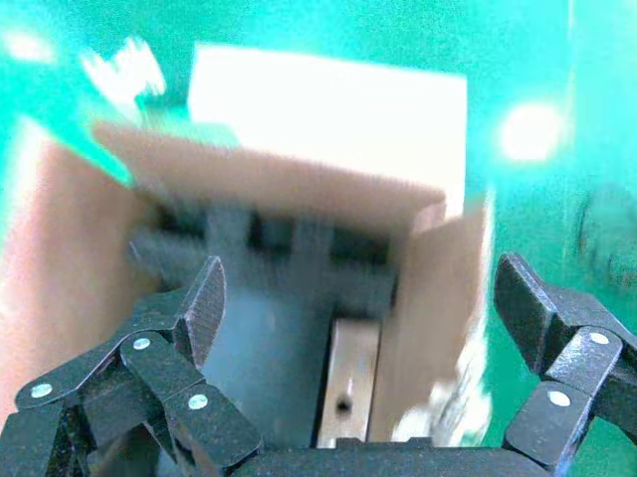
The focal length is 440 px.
camera range to the box near (346, 377): 43.9 centimetres
the point at (84, 74) z distance from camera: 44.9 centimetres
the point at (591, 201) camera depth: 47.3 centimetres
estimated depth of the point at (485, 144): 46.7 centimetres
viewer distance to the point at (396, 111): 46.0 centimetres
3D distance between the point at (356, 60) and the box near (346, 377): 33.3 centimetres
